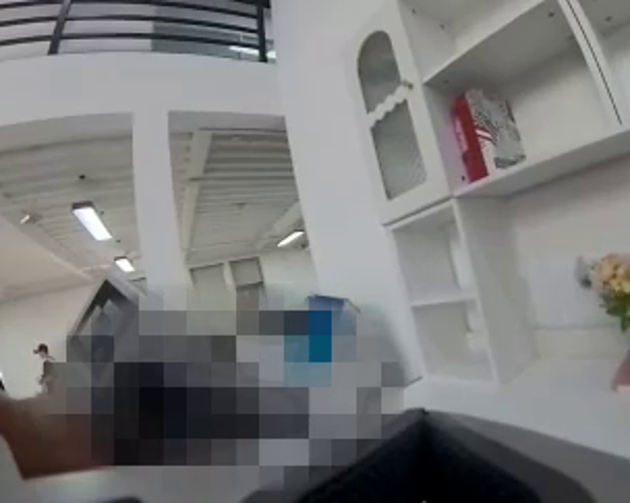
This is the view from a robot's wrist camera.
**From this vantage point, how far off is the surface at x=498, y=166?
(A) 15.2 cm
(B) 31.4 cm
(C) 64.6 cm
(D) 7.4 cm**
(C)

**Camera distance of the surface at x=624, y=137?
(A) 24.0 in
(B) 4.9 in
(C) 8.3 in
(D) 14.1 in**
(D)

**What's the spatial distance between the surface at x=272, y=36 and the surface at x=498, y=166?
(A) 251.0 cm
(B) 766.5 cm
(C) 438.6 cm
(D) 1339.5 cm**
(A)

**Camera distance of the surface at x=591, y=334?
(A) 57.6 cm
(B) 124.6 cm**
(A)

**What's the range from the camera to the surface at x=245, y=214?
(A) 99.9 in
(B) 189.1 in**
(B)

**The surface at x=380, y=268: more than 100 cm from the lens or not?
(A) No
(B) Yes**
(B)

